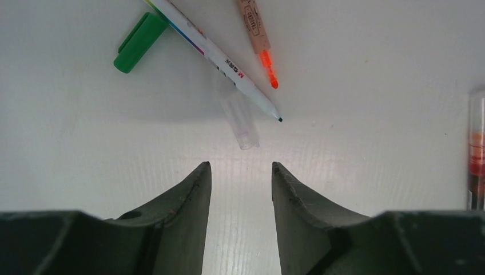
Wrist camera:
Grasp planning: width of the pen cap at 234,104? Measure in centimeters.
-> 1.7 cm
Give an estimate of the overall length of the green cap at 150,27.
[A] 2.9 cm [B] 4.1 cm
-> [B] 4.1 cm
What would the pen cap at 234,104 measure tip to tip?
[A] 2.6 cm [B] 5.4 cm
-> [B] 5.4 cm
